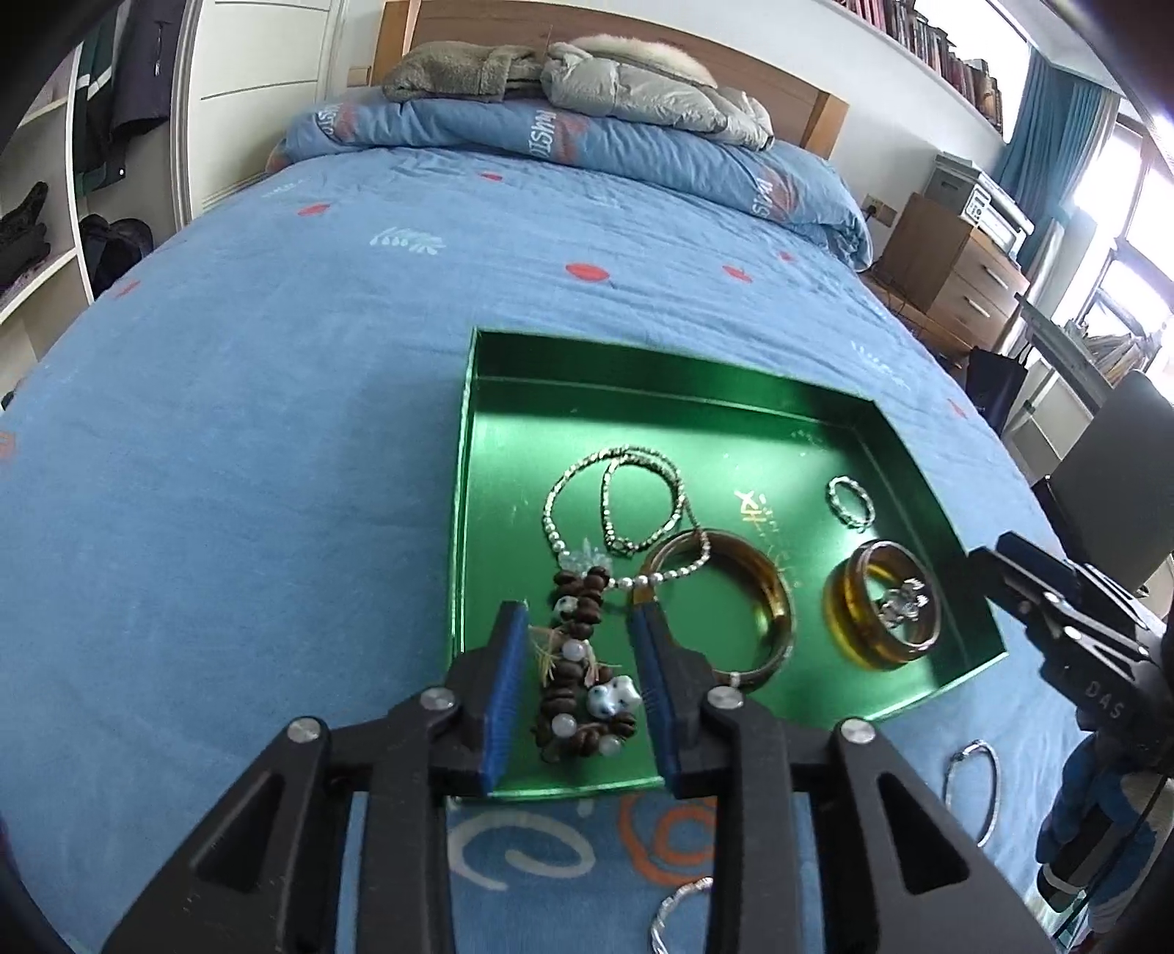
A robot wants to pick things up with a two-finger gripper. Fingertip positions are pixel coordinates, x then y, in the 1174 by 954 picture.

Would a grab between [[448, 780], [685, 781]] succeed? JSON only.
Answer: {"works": true}

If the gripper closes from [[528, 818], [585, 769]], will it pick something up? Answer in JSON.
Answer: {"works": false, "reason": "finger_hits_object"}

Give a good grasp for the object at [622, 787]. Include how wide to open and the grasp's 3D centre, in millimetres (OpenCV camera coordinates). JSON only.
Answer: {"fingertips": [[568, 756], [576, 829]], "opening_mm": 26, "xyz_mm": [-3, 96, 122]}

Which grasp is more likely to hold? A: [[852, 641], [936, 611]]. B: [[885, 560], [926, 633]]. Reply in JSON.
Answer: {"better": "A", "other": "too_narrow"}

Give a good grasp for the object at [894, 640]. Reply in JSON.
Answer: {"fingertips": [[850, 539], [925, 669]]}

